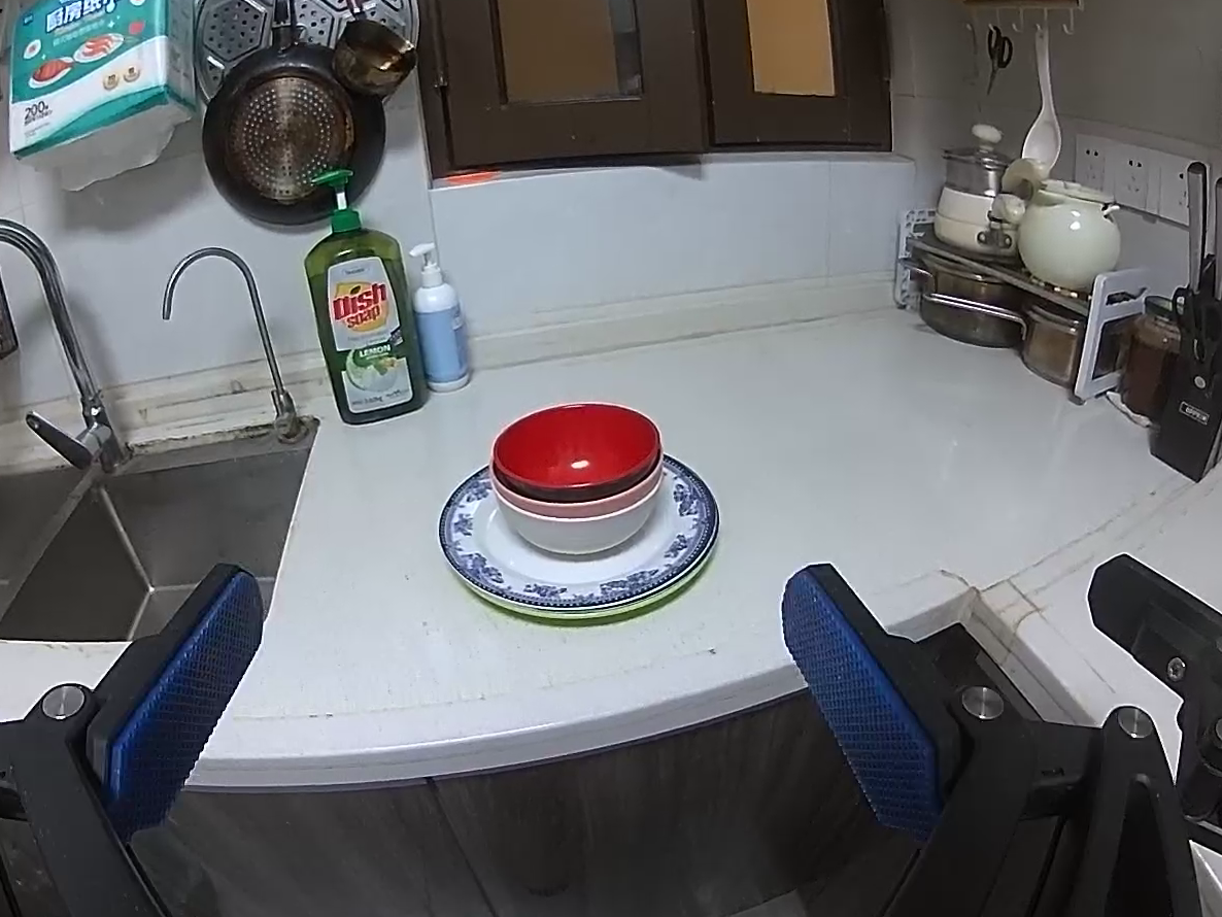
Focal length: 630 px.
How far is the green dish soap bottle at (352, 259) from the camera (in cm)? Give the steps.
Real size ≈ 29.3 cm
Opposite edges: (335, 171), (385, 419)
Size in pixels = sqrt((385 - 335)^2 + (419 - 171)^2) = 253 px
Distance = focal length * real size / size in pixels = 630 * 29.3 / 253 = 73.0 cm
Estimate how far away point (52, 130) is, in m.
0.528
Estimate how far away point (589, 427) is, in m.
0.504
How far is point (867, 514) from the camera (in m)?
0.477
